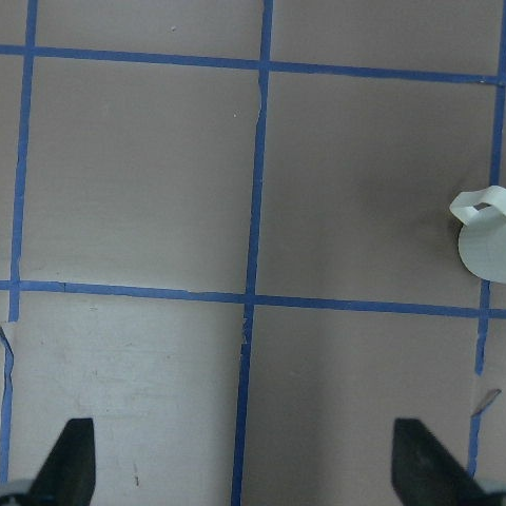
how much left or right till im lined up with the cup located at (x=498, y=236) 24.7 centimeters right.
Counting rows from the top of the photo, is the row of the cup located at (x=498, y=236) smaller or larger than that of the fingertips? The row number is smaller for the cup located at (x=498, y=236).
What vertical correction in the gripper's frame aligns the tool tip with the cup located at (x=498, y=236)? It's 4.5 centimeters up in the gripper's frame.
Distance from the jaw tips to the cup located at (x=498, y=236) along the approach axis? About 27.1 centimeters along the axis.
